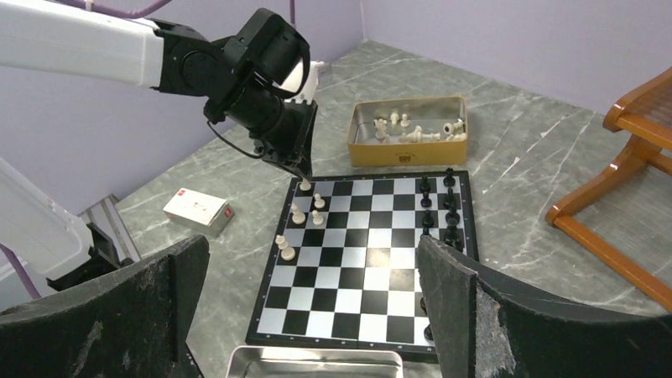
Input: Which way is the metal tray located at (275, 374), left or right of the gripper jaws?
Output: I'm going with left.
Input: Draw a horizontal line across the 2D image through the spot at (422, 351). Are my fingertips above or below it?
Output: The fingertips appear above the spot at (422, 351) in the 2D image.
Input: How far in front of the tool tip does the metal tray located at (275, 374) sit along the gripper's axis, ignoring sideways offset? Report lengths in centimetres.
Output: Estimated 3.7 cm.
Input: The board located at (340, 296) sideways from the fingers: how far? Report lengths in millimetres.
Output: Roughly 24 mm right for the board located at (340, 296).
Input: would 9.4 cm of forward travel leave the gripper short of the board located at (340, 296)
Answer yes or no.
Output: Yes
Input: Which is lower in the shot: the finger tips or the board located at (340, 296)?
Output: The board located at (340, 296) is lower in the shot.
